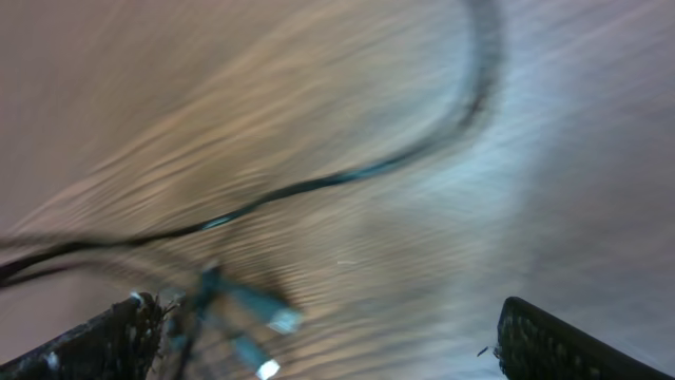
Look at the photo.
The z-distance from the camera to the surface at (563, 189) is 5.5 inches.
Of the surface at (176, 265) and the surface at (548, 24), the lower depth value goes to the surface at (548, 24).
A string stretched from the surface at (527, 168) to the surface at (563, 189) would measure 0.6 inches.
In camera coordinates, the surface at (370, 90) has a depth of 6.9 inches.
In camera coordinates, the surface at (275, 190) has a depth of 8.2 inches.
Looking through the camera, the surface at (396, 128) is about 6.7 inches away.
